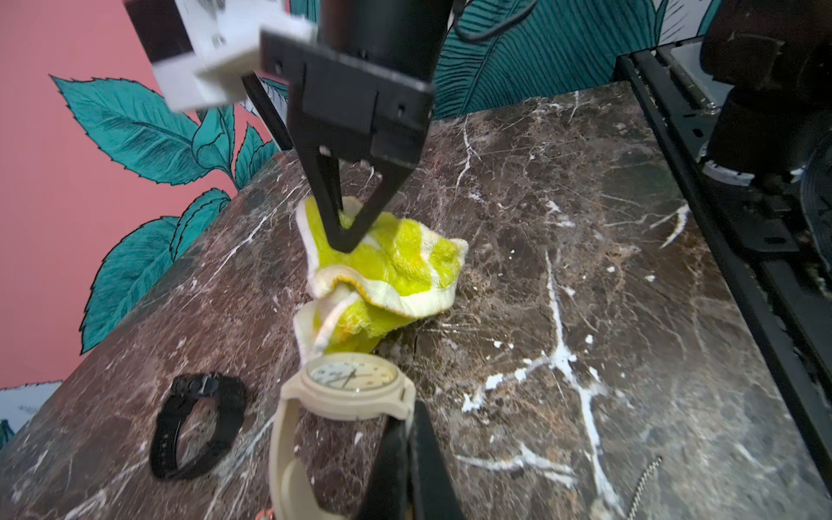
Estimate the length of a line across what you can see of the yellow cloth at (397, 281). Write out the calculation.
Physical span ~ 10.4 cm
Edges: (307, 280), (456, 283)
Span in the image = sqrt((456 - 307)**2 + (283 - 280)**2) = 149 px
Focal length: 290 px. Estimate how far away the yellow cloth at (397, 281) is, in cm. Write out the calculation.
Depth = focal length * physical span / span in the image = 290 * 10.4 / 149 = 20.2 cm
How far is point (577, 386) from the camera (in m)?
0.201
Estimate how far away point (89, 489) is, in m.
0.269
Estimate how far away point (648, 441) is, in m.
0.172
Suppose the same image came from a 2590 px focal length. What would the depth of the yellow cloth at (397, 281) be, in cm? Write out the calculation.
Depth = focal length * physical span / span in the image = 2590 * 10.4 / 149 = 180.8 cm
